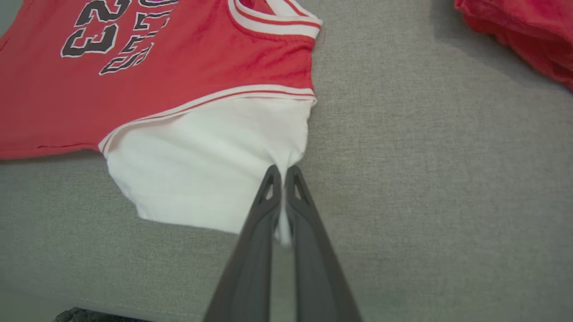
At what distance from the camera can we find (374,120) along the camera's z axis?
17.3 centimetres

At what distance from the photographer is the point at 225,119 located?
0.16m

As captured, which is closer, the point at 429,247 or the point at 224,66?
the point at 429,247

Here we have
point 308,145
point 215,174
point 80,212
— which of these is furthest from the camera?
point 80,212

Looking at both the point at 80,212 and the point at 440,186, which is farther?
the point at 80,212

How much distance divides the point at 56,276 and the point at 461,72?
399mm

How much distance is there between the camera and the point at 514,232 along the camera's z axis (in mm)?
147

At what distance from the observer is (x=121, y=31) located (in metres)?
0.23

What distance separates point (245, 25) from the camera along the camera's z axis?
0.648ft

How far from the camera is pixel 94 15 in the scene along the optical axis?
24.8 centimetres

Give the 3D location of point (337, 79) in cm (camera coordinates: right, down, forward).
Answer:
(4.5, -6.7, 18.5)

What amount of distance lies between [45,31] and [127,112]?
204 millimetres

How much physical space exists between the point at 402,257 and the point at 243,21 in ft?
0.77

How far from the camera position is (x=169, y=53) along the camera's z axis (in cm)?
20.5

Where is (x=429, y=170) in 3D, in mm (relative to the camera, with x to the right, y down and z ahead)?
(108, 9, 161)

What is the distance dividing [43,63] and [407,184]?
0.40 m

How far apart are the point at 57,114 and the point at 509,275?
415 mm

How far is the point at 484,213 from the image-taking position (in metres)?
0.15

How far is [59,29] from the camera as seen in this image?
0.830ft

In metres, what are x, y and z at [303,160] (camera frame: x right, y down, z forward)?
(0.015, 0.001, 0.173)

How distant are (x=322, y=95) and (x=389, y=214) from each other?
106 mm

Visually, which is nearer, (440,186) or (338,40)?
(440,186)

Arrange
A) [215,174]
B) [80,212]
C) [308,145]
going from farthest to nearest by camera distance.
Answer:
[80,212], [308,145], [215,174]
